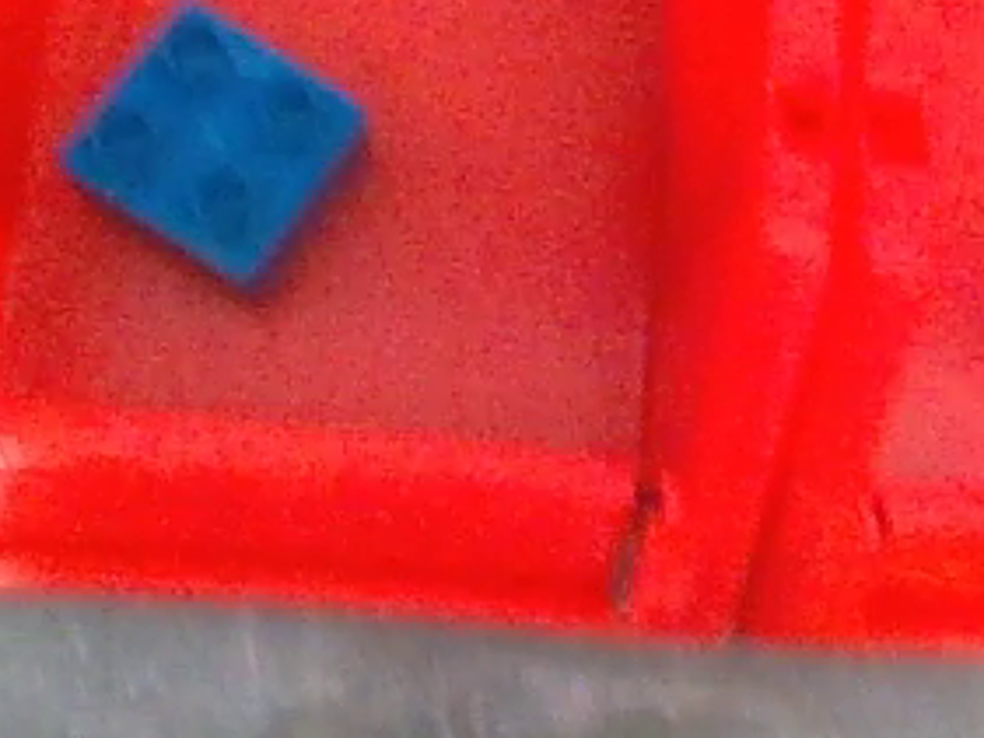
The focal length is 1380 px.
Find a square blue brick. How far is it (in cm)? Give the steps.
Location: (215, 145)
Edge pixels: (123, 75), (307, 208)
Size in pixels = √((307 − 123)² + (208 − 75)²) = 227 px
Physical size ≈ 3.2 cm
Depth = focal length × physical size / size in pixels = 1380 × 3.2 / 227 = 19.5 cm
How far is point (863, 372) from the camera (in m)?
0.156
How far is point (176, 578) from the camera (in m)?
0.175
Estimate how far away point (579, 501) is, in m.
0.172
